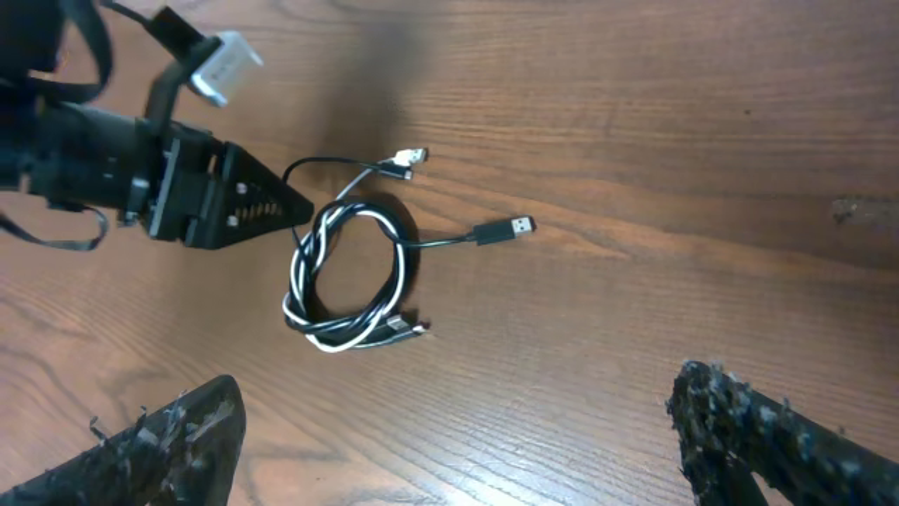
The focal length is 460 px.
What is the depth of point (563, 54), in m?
0.346
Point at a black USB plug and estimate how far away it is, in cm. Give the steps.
Location: (500, 231)
Endpoints: (474, 236), (534, 224)
Size in pixels = sqrt((534 - 474)^2 + (236 - 224)^2) = 61 px
Actual size ≈ 4.5 cm
Depth = focal length * actual size / size in pixels = 460 * 4.5 / 61 = 33.9 cm
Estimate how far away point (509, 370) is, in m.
0.299
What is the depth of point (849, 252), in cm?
23.9
